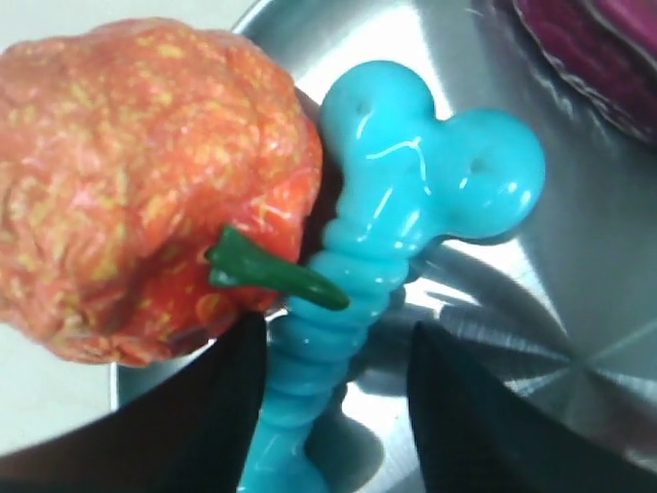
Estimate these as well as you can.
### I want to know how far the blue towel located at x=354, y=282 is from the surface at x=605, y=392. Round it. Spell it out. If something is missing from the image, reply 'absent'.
absent

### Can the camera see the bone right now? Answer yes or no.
Yes

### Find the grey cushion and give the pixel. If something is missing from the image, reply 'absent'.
absent

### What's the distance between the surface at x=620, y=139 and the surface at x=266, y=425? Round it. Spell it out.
Eleven centimetres

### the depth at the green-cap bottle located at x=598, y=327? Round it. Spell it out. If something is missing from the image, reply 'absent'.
absent

